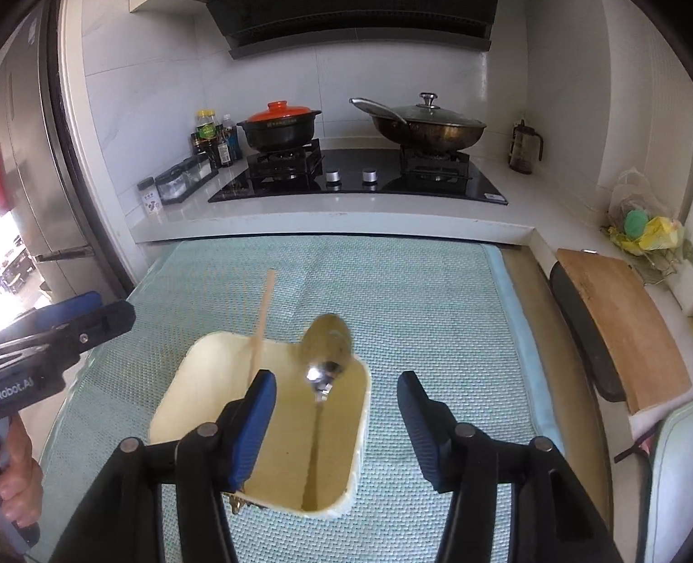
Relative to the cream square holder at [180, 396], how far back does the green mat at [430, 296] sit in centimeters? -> 23.8 cm.
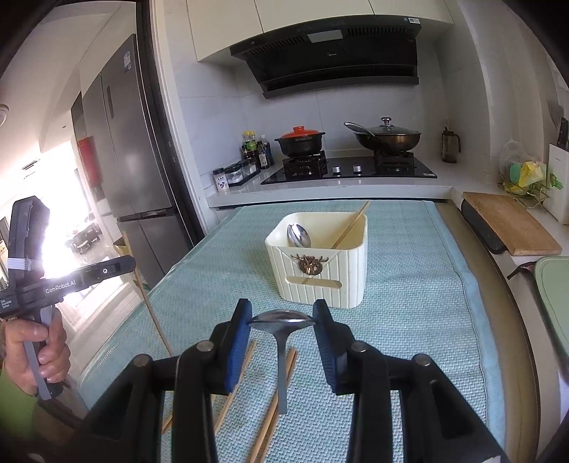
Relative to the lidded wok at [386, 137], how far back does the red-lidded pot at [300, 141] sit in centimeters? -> 19.2 cm.
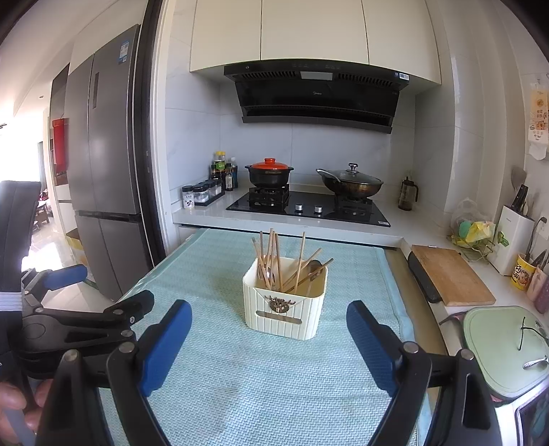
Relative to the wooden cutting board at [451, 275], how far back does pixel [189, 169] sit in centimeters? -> 59.9 cm.
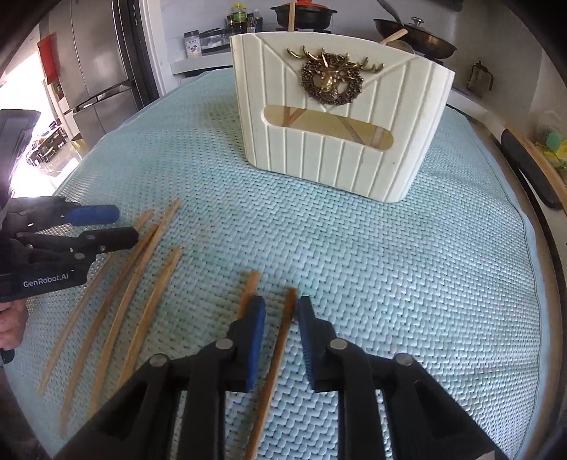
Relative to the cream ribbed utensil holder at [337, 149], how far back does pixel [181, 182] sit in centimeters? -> 4.8 cm.
